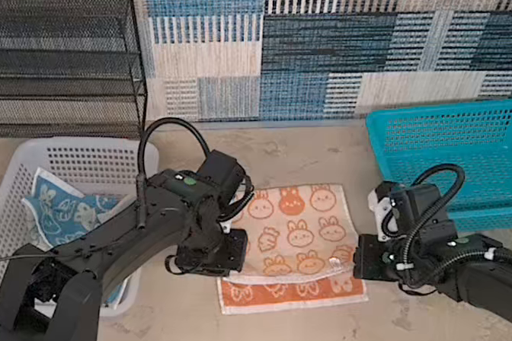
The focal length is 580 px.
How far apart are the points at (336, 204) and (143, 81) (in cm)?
44.1
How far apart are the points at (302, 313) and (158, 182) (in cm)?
40.1
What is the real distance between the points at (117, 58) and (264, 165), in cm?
36.1
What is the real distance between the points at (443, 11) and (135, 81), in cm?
59.3
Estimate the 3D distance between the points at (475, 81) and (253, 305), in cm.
67.3
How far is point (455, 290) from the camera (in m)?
0.66
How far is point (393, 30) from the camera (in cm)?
110.4
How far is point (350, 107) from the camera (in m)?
1.25
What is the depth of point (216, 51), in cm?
113.2
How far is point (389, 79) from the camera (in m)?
1.20
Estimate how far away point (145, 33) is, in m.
1.10
